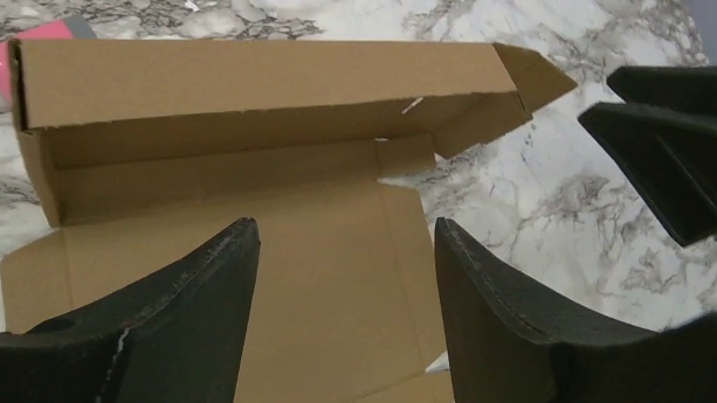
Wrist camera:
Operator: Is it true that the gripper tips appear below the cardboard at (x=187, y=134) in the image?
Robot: Yes.
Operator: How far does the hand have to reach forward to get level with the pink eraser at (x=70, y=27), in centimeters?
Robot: About 14.3 cm along the axis.
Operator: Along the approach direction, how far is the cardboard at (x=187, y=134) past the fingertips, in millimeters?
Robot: About 97 mm, forward only.
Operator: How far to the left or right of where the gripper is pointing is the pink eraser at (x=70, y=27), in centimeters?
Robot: Looks like 14.8 cm to the left.
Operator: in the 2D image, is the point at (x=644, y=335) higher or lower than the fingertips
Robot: In the 2D image, the point at (x=644, y=335) appears lower than the fingertips.
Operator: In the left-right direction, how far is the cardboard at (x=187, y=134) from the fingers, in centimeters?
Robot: Close to 8.5 cm to the left.
